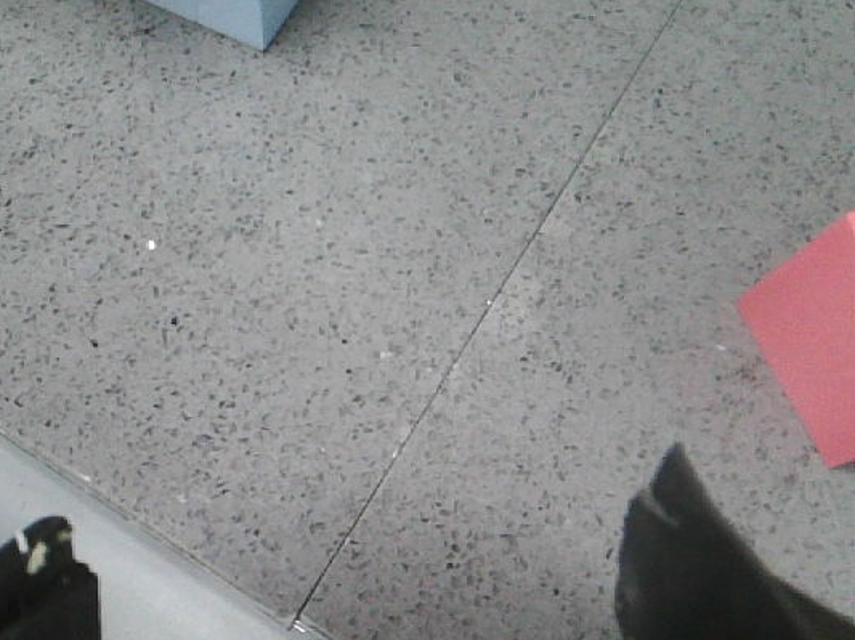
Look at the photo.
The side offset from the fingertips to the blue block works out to 3.4 cm to the left.
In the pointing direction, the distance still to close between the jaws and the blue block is 21.1 cm.
